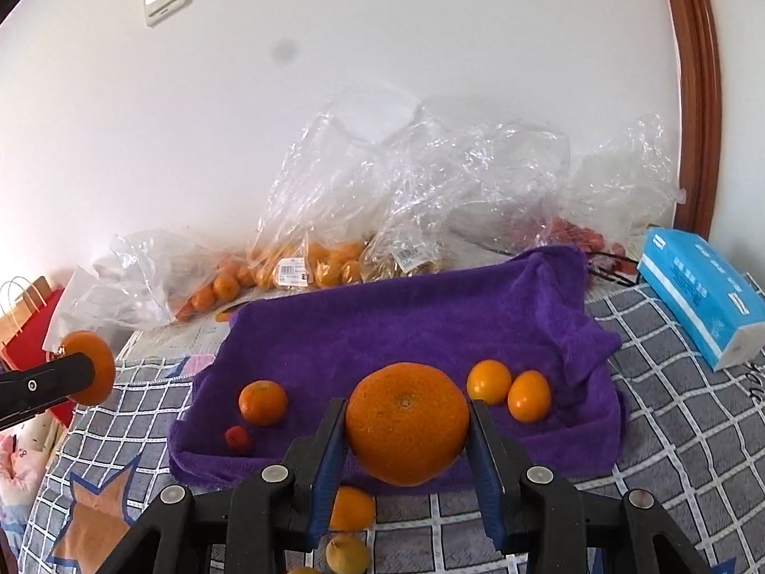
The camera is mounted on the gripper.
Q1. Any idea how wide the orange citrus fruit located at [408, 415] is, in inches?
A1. I'd put it at 1.5 inches.

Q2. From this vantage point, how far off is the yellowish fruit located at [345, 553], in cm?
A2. About 16.6 centimetres from the camera.

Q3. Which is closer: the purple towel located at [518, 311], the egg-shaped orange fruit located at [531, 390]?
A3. The egg-shaped orange fruit, by the look of it.

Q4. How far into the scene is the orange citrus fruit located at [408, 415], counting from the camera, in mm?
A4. Close to 98 millimetres.

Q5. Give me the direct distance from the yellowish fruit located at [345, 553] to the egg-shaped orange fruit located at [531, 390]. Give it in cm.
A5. Straight line: 16.1 centimetres.

